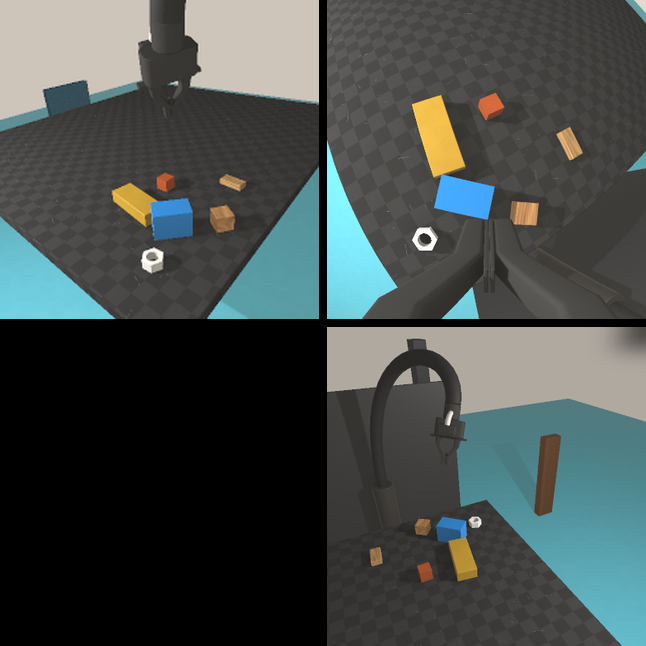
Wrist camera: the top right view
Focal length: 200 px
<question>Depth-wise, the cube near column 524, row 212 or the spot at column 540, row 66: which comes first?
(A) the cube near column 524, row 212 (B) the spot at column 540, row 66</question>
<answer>A</answer>
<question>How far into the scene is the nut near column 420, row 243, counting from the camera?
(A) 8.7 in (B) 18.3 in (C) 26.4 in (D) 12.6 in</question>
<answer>D</answer>
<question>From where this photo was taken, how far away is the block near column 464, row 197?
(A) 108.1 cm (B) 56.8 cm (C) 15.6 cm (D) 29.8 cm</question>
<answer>D</answer>
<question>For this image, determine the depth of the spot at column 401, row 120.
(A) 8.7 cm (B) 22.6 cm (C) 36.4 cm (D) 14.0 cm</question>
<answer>C</answer>
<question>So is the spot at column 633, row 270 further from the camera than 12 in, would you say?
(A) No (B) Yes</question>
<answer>B</answer>
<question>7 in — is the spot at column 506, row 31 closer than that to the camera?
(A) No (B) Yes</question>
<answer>A</answer>
